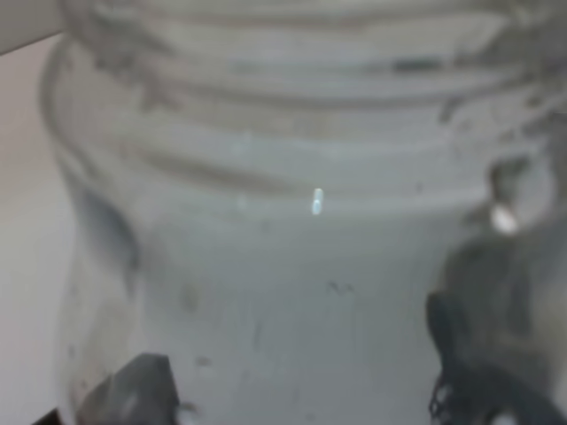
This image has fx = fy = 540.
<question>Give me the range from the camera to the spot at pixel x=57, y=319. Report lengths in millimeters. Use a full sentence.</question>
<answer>From the lens, the spot at pixel x=57, y=319 is about 163 mm away.</answer>
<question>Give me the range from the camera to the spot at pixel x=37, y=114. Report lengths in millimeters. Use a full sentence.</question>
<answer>From the lens, the spot at pixel x=37, y=114 is about 233 mm away.</answer>
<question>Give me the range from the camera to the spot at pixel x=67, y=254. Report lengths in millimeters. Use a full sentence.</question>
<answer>From the lens, the spot at pixel x=67, y=254 is about 181 mm away.</answer>
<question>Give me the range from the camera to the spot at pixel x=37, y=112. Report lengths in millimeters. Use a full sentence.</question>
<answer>From the lens, the spot at pixel x=37, y=112 is about 234 mm away.</answer>
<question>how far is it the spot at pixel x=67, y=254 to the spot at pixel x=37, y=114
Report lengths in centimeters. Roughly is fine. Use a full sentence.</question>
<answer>In the real scene, the spot at pixel x=67, y=254 and the spot at pixel x=37, y=114 are separated by 8 cm, point to point.</answer>
